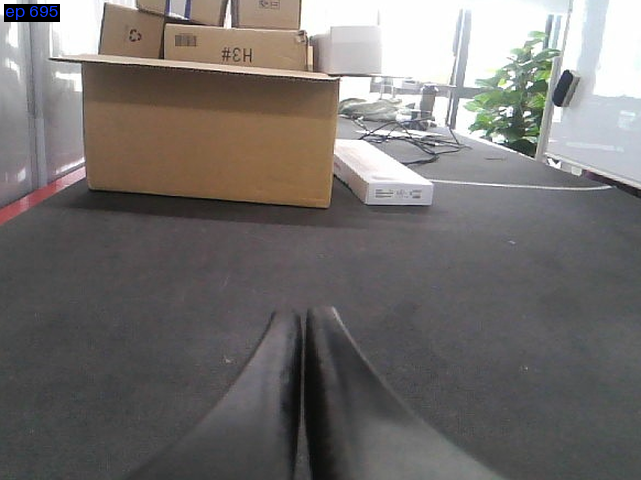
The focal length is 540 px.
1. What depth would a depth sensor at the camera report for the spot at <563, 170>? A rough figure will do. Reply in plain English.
The depth of the spot at <563, 170> is 1.73 m.
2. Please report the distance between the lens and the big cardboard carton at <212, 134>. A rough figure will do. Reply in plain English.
The big cardboard carton at <212, 134> appears at a camera distance of 0.95 m.
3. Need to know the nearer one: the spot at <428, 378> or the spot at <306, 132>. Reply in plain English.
Of the spot at <428, 378> and the spot at <306, 132>, the one in front from the camera's view is the spot at <428, 378>.
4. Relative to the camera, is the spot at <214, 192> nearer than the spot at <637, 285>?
Nope
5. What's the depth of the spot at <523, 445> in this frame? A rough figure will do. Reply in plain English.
The depth of the spot at <523, 445> is 0.41 m.
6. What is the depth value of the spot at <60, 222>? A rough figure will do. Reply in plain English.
From the viewpoint of this photo, the spot at <60, 222> is 0.81 m away.
